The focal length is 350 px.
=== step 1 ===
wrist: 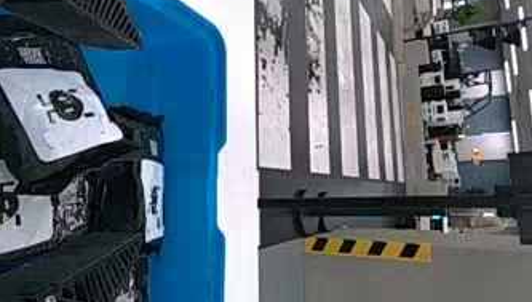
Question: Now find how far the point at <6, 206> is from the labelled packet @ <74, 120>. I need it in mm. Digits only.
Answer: 66

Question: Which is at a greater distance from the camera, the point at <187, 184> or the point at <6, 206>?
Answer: point at <187, 184>

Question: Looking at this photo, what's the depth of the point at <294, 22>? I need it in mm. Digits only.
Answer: 2538

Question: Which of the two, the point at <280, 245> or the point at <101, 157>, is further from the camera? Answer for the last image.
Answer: point at <280, 245>

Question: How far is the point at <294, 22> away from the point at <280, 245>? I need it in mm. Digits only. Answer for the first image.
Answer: 1582

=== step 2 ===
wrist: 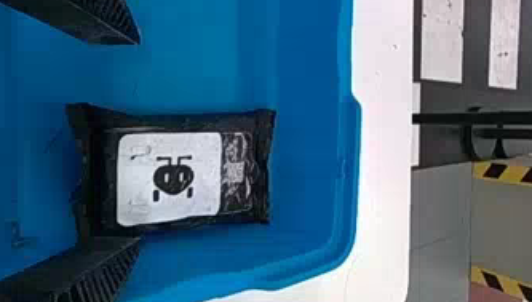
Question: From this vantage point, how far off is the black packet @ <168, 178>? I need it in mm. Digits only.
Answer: 208

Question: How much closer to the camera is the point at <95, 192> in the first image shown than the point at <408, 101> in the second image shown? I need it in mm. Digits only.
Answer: 135

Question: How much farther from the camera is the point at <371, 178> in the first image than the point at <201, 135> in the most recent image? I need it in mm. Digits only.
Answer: 3802

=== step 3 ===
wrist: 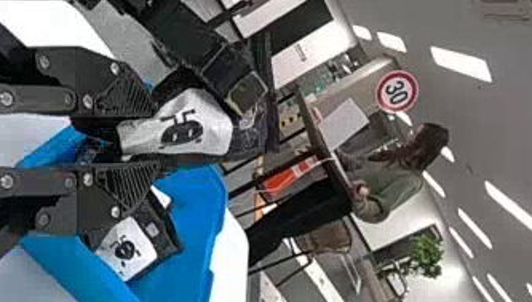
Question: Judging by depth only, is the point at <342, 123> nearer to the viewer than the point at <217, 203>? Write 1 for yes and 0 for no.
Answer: 0

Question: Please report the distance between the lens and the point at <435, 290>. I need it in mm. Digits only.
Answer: 7114

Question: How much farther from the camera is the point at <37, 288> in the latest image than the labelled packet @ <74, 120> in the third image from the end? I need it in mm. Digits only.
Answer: 98

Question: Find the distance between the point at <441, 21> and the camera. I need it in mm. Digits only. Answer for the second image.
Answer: 1749

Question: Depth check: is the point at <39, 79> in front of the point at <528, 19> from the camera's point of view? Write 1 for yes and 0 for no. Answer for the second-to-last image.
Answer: 1

